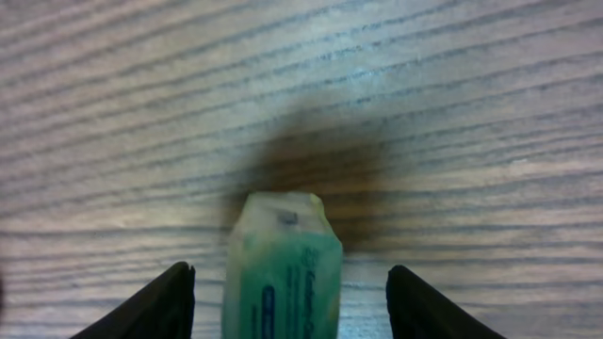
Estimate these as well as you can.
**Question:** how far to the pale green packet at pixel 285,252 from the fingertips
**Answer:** 27 millimetres

